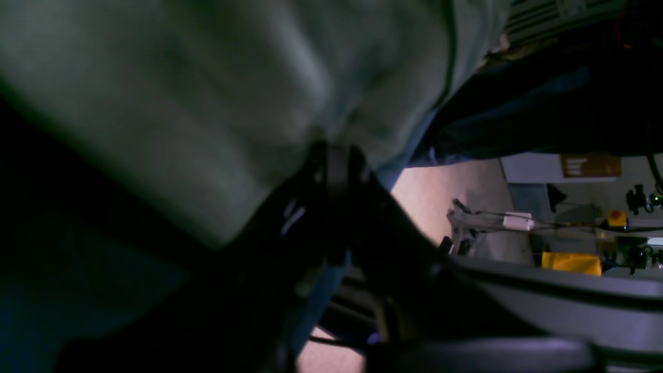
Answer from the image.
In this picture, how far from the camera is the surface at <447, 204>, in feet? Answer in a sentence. I'd estimate 6.1 ft.
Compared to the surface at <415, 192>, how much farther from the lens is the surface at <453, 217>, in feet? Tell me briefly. About 1.1 ft further away.
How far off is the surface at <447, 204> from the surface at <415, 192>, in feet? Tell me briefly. 1.4 ft or so.
